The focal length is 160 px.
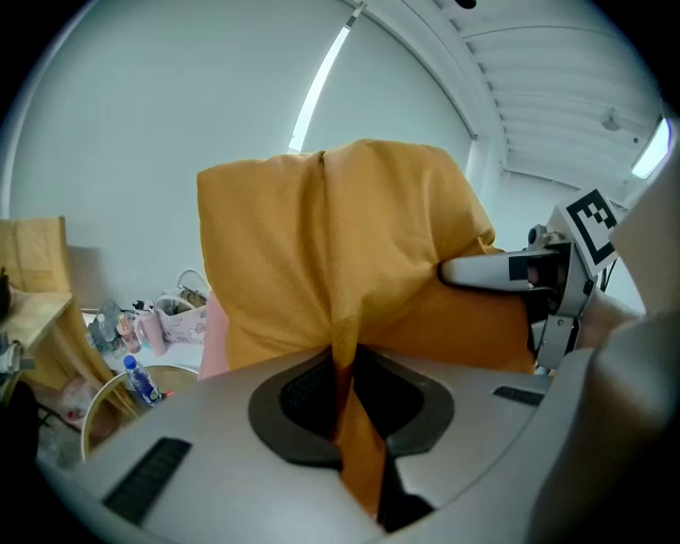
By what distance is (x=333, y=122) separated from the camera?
612 millimetres

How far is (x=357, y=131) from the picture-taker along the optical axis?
684 mm

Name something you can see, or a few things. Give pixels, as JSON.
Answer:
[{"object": "pillow", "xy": [340, 371]}]

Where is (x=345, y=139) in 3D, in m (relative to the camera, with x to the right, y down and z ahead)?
(0.020, -0.654, 0.679)

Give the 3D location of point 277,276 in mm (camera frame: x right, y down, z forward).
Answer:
(-46, 5, 110)

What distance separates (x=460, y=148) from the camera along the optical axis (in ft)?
3.87

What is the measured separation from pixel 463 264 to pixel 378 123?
102.8cm

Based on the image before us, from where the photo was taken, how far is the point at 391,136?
0.79 metres

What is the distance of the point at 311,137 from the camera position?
0.60 m

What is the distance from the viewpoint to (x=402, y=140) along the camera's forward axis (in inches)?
32.79

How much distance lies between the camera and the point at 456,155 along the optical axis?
1189 millimetres

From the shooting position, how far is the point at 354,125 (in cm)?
66.4
